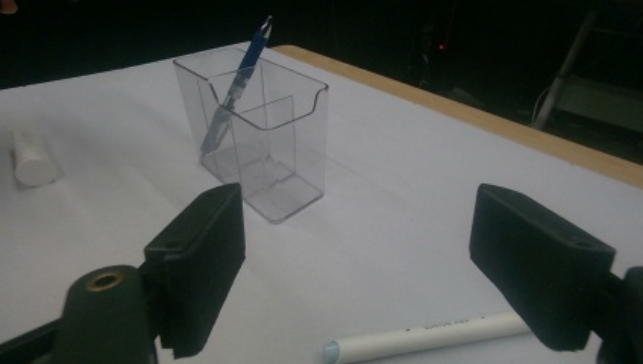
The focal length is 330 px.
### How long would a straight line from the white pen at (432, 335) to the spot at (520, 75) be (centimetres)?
172

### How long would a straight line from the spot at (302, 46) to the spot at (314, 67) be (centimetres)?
96

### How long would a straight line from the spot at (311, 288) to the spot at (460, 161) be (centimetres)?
22

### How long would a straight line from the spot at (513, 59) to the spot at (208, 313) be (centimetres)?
186

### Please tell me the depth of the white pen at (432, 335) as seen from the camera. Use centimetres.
18

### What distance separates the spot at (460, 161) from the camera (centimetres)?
35

